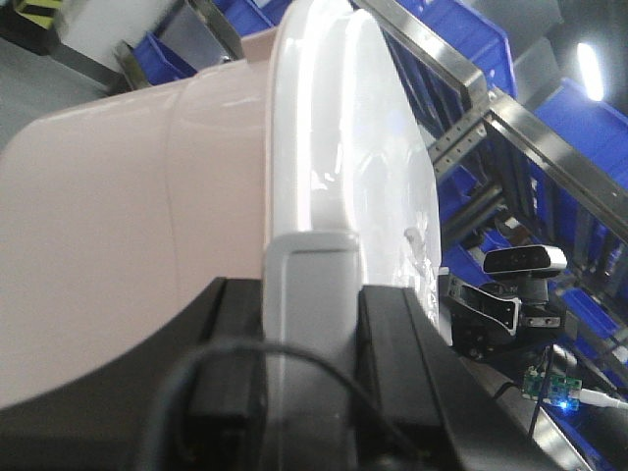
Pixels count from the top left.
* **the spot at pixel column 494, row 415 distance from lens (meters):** 0.071
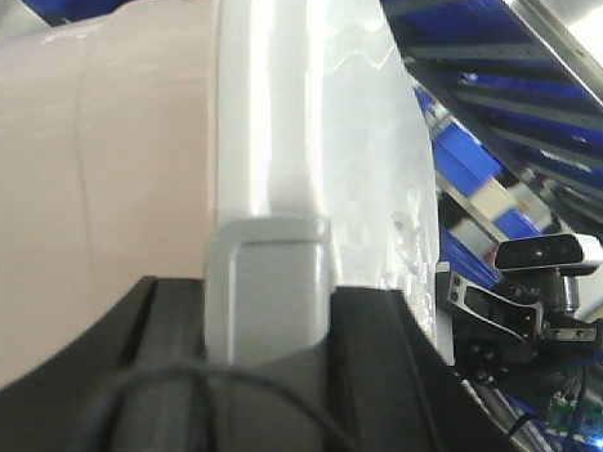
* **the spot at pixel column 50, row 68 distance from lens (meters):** 0.164
